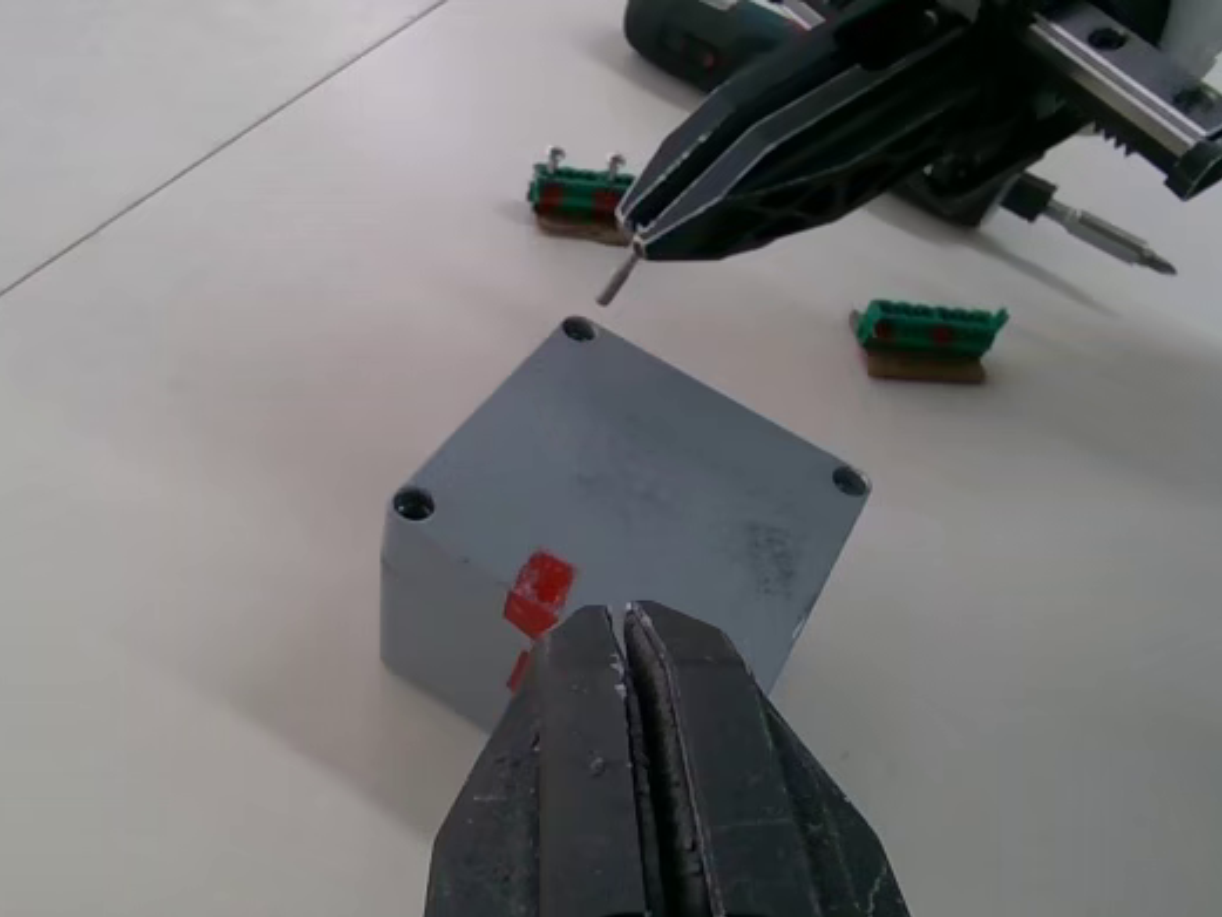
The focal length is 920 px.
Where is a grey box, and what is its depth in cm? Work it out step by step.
Location: (606, 479)
Edge pixels: (427, 462), (783, 661)
Apparent size = sqrt((783 - 427)^2 + (661 - 462)^2) = 408 px
Actual size ≈ 7.6 cm
Distance = focal length * actual size / apparent size = 920 * 7.6 / 408 = 17.1 cm
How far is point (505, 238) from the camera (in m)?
0.312
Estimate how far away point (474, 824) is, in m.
0.066
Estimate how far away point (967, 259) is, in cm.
35.6
